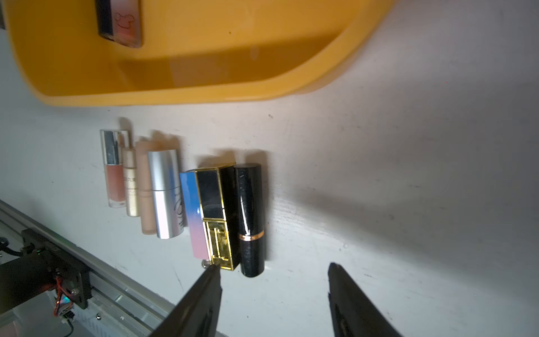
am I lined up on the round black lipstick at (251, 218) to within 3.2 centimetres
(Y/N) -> Y.
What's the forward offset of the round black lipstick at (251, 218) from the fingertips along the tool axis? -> About 4.3 centimetres.
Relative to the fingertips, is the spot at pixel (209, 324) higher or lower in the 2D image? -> Lower.
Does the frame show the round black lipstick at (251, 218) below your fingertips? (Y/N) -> N.
